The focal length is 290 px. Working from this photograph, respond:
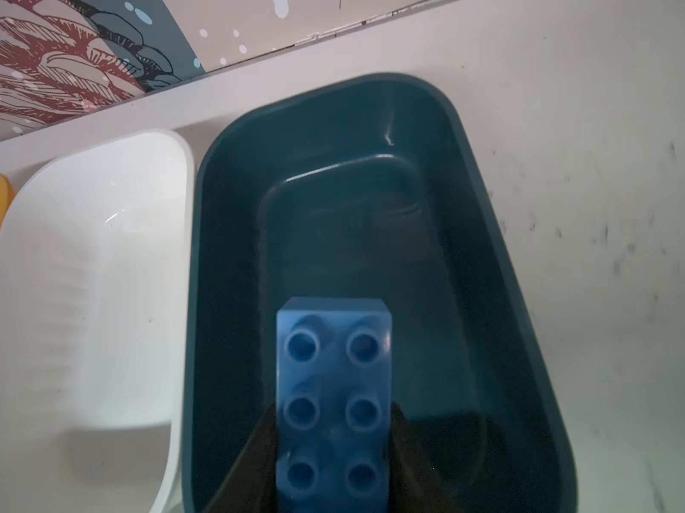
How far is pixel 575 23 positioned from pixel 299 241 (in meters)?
0.28

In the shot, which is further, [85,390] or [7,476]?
[85,390]

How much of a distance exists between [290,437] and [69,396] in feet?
0.84

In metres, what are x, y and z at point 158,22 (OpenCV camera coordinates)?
(-0.198, -0.235, 0.298)

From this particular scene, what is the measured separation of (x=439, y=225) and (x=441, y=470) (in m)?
0.14

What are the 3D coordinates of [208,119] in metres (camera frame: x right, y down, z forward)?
(-0.139, -0.133, 0.292)

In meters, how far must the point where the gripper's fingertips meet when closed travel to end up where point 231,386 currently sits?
0.10

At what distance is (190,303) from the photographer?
157mm

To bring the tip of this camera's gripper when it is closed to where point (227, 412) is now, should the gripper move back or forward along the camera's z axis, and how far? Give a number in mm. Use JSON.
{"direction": "forward", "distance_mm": 65}

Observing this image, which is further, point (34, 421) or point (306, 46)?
point (306, 46)

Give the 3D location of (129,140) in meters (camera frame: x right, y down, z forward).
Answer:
(-0.161, -0.082, 0.211)

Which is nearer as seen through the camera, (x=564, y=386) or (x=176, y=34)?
(x=564, y=386)

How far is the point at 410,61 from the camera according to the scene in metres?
0.26

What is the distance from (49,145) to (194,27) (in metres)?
0.22

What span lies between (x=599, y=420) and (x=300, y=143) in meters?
0.24

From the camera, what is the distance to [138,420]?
0.685ft

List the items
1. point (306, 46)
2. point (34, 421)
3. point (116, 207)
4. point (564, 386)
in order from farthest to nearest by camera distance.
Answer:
point (306, 46), point (116, 207), point (34, 421), point (564, 386)

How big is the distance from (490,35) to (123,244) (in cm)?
37.3

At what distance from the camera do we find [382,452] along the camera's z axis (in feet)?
0.25

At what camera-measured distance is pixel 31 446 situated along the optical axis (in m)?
0.20

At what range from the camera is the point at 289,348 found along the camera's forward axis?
3.00 inches

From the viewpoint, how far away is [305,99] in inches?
7.37

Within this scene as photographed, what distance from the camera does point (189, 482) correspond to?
0.427 feet

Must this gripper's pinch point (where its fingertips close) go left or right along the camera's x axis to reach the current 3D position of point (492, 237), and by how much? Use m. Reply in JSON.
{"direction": "right", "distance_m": 0.074}

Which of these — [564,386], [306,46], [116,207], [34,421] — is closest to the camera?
[564,386]

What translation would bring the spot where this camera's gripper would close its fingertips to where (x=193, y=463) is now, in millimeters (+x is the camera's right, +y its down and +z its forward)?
(-65, 41, 38)

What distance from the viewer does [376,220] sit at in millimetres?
219
